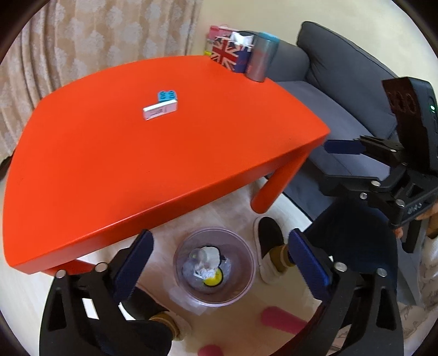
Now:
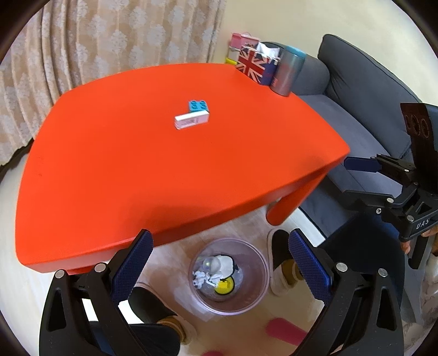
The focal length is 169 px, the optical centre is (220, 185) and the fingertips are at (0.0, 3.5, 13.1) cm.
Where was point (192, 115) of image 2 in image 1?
[160, 105]
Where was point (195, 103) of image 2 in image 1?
[164, 93]
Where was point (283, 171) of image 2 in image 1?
[254, 152]
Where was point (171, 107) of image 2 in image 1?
[141, 100]
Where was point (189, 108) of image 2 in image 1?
[158, 99]
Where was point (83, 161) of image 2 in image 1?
[60, 159]
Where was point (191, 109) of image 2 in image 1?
[160, 99]
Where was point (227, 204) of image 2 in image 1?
[197, 186]
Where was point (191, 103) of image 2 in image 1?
[160, 94]
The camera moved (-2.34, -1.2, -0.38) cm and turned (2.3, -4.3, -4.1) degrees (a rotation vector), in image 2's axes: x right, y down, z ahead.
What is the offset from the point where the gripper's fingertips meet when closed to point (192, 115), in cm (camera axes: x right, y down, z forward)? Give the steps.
In image 1: (160, 105)
Lens distortion: too large to triangulate
Depth by eye ≈ 24.7 cm
Right of the camera ≈ -4.4 cm
Down from the camera ≈ -11.0 cm
From the fingertips = (right, down, depth) - fingertips = (-4.4, -11.0, 24.7) - (0.0, 3.5, 13.1) = (-4.4, -14.5, 11.6) cm
Between the fingers? no
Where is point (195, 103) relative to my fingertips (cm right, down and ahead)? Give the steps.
In image 1: (164, 93)
Lens distortion: too large to triangulate
Depth by eye ≈ 26.8 cm
Right of the camera ≈ -4.5 cm
Down from the camera ≈ -14.3 cm
From the fingertips = (right, down, depth) - fingertips = (-4.5, -14.3, 26.8) - (0.0, 3.5, 13.1) = (-4.5, -17.8, 13.7) cm
Between the fingers? no
